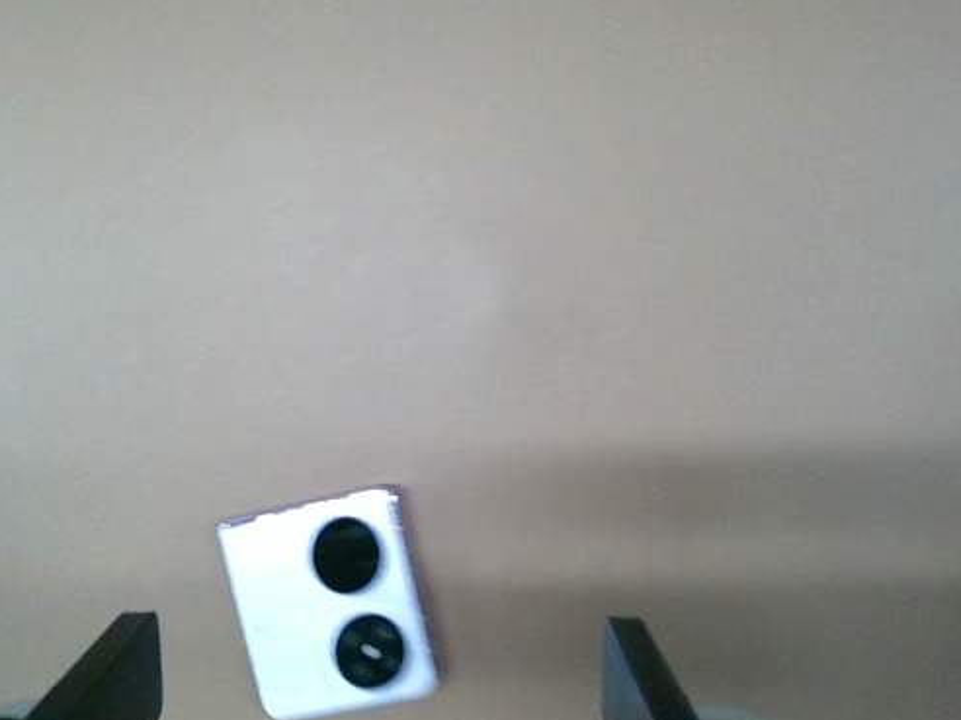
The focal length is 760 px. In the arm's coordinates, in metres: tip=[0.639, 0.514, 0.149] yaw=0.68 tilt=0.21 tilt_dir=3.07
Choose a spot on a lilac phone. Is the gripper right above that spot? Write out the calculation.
Lilac phone: at (329, 603)
Where the gripper would land: (467, 515)
Offset right in the image: about -0.056 m
Offset up in the image: about -0.036 m
Image right, in the arm's axes = (cos(yaw), sin(yaw)) = (cos(0.68), sin(0.68)) = (0.778, 0.629)
Image up, in the arm's axes = (-sin(yaw), cos(yaw)) = (-0.629, 0.778)
Move = offset right * image right + offset up * image up = -0.056 * (0.778, 0.629) + (-0.036) * (-0.629, 0.778) = (-0.021, -0.063) m
Target = tip + move = (0.639, 0.514) + (-0.021, -0.063) = (0.618, 0.451) m
Length of the move = sqrt((-0.021)^2 + (-0.063)^2) = 0.066 m
Lined up (within 0.02 m)? 0.066 >= 0.02, so no
